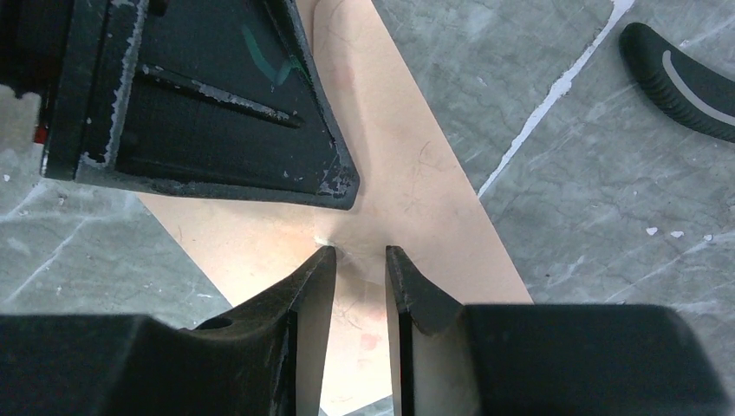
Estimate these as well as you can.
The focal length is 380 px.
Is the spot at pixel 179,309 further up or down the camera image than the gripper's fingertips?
Down
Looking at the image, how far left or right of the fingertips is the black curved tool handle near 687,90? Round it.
11 centimeters right
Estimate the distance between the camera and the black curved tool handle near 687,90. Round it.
Approx. 12 centimeters
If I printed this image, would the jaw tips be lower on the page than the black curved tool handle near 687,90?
Yes
